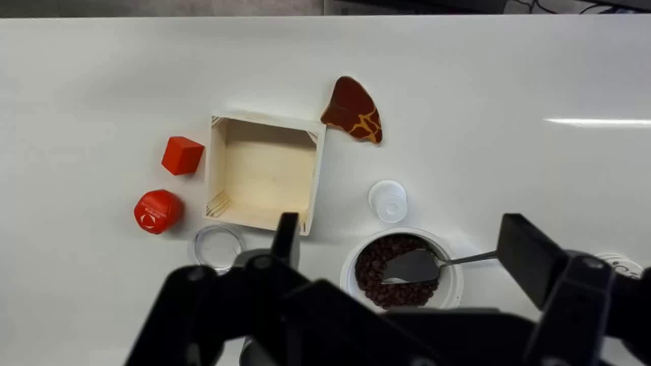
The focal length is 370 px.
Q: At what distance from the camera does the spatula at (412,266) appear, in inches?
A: 19.2 in
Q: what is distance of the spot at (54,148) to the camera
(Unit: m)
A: 0.514 m
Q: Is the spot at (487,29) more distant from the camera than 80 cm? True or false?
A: false
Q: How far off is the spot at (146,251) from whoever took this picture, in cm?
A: 54.7 cm
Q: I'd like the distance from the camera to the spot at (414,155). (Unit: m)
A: 0.482 m
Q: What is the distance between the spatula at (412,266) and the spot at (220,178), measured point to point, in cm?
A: 27.9 cm
